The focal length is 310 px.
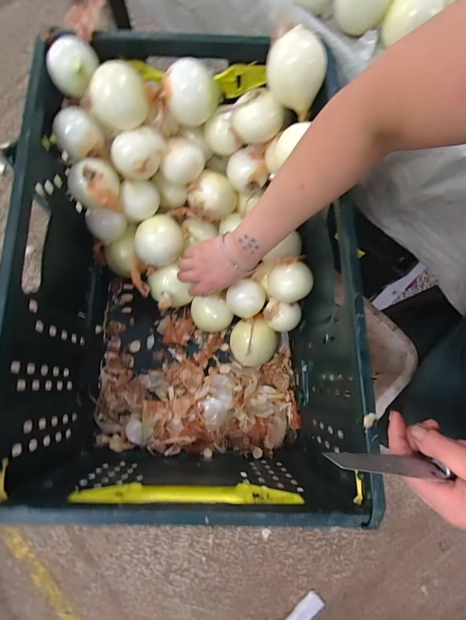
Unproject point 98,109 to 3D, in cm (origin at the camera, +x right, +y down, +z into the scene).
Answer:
(-18.4, -27.4, 42.2)

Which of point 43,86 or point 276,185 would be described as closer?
point 276,185

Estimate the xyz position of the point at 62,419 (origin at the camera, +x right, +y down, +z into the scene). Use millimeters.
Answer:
(-247, 159, 447)

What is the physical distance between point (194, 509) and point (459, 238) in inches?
19.97

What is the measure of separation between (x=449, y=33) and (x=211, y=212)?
38.0 centimetres

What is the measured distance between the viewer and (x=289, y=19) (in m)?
0.440

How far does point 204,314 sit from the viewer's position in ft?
1.905

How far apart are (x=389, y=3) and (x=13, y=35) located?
67.84 inches

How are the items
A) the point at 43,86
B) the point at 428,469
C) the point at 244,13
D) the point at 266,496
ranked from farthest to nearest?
1. the point at 244,13
2. the point at 43,86
3. the point at 266,496
4. the point at 428,469

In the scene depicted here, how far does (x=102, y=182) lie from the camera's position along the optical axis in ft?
1.465

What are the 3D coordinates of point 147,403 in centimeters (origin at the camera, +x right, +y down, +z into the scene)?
(-14.9, 16.4, 54.1)

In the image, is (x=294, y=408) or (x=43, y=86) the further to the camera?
(x=294, y=408)

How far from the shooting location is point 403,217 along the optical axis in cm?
49.6

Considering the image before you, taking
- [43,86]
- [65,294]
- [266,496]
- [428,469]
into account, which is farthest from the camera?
[65,294]

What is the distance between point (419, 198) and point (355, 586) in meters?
1.230

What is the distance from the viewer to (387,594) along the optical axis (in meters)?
1.013

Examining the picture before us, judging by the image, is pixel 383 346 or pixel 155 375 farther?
pixel 383 346

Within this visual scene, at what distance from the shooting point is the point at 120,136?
0.440m

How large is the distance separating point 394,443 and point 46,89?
1.910 ft

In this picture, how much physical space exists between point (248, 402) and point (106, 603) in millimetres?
1022

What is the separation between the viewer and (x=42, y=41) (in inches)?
16.04

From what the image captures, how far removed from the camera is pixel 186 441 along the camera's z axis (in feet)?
1.716

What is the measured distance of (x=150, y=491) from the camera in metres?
0.348
